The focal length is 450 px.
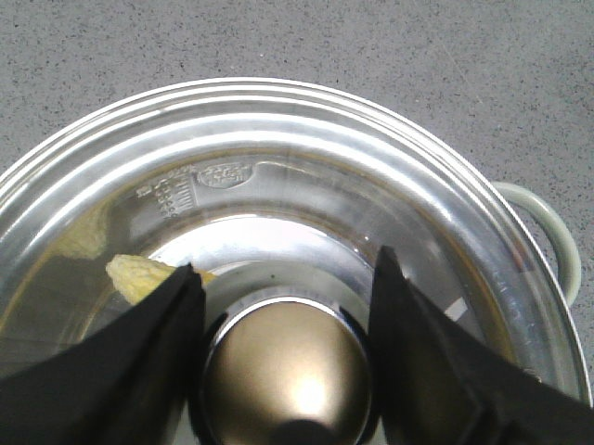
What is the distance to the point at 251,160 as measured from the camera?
21.7cm

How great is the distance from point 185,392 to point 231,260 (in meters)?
0.16

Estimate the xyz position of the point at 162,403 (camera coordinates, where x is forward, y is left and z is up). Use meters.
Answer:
(0.089, 0.026, -0.039)

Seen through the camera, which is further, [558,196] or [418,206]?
[558,196]

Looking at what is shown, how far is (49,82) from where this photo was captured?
1.155ft

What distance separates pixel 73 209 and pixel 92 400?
137mm

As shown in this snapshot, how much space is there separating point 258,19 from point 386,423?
0.37 meters

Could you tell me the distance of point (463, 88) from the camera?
15.69 inches

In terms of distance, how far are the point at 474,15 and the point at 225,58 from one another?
0.24 m

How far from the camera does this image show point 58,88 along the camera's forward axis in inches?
13.82

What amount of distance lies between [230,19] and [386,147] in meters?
0.26

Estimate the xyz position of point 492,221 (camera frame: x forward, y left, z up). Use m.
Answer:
(0.196, -0.083, -0.008)

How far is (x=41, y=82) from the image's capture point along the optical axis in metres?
0.35

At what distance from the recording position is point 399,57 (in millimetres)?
404

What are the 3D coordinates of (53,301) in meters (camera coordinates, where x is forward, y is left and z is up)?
(0.199, 0.106, -0.043)

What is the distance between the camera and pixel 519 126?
0.39 meters

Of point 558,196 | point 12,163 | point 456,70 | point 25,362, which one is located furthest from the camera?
point 456,70

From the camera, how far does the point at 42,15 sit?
375mm

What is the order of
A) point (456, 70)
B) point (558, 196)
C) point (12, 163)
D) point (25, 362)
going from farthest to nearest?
point (456, 70), point (558, 196), point (12, 163), point (25, 362)

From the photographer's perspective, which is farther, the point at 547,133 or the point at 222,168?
the point at 547,133

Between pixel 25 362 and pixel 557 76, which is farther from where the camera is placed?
pixel 557 76

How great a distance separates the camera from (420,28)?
419mm
